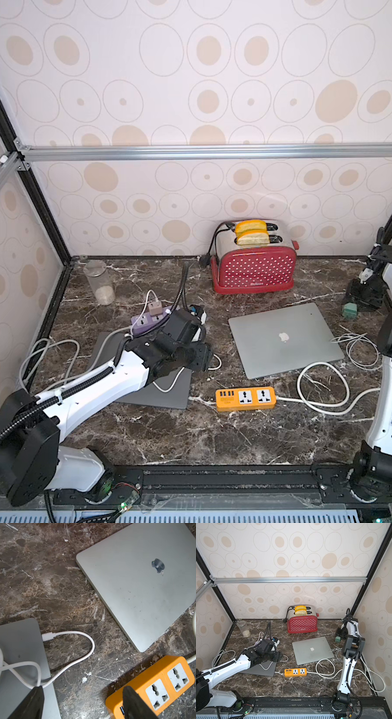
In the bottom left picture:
sensor-to-pixel [50, 580] distance: 8.8 in
the grey laptop at pixel [12, 634] depth (from camera): 6.9 in
closer: pixel [179, 641] or pixel [28, 596]: Pixel [28, 596]
camera range to pixel [147, 683]: 8.4 in
camera range to pixel [109, 564]: 10.0 in
depth at pixel [100, 573]: 9.6 in
estimated depth of pixel [75, 605]: 9.0 in
